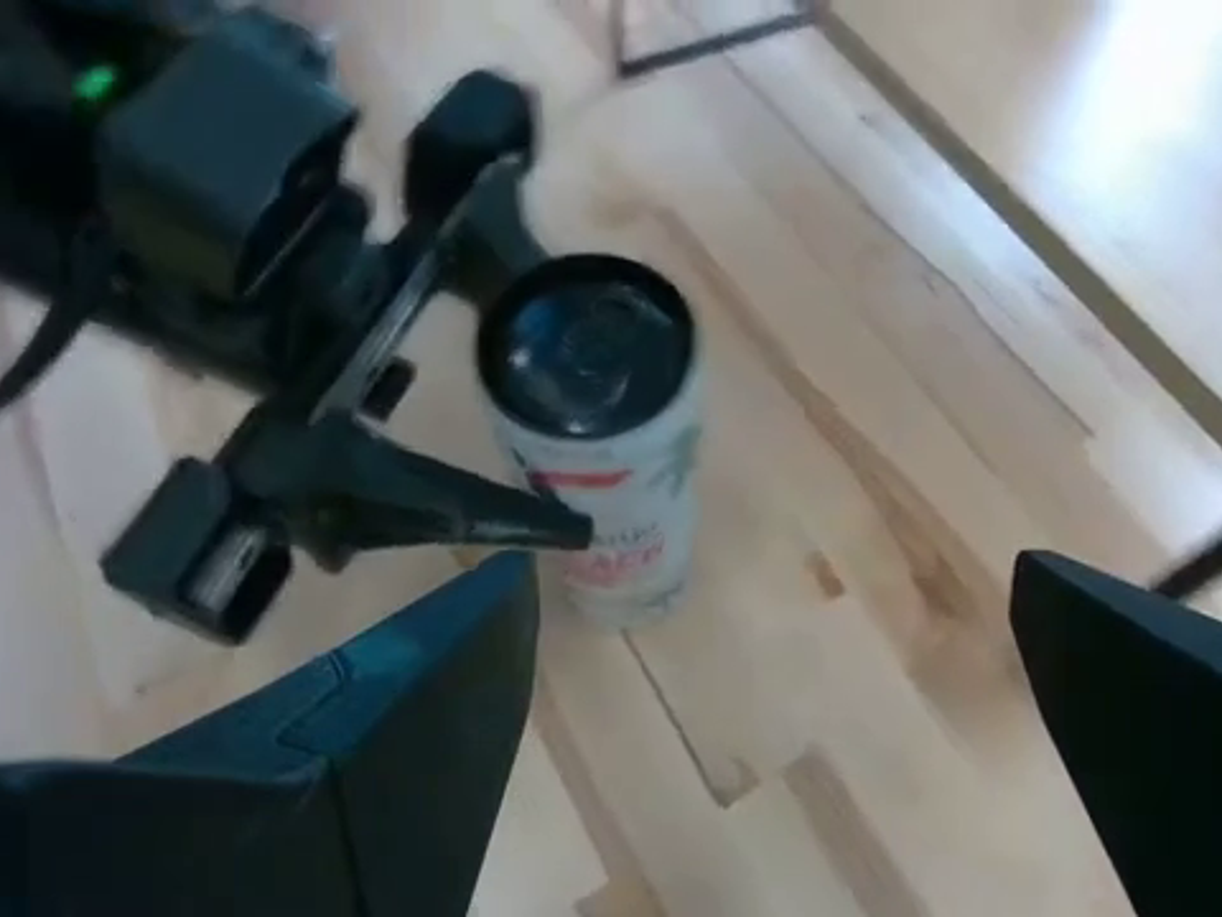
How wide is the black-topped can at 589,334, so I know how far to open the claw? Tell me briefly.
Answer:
Looks like 0.052 m.
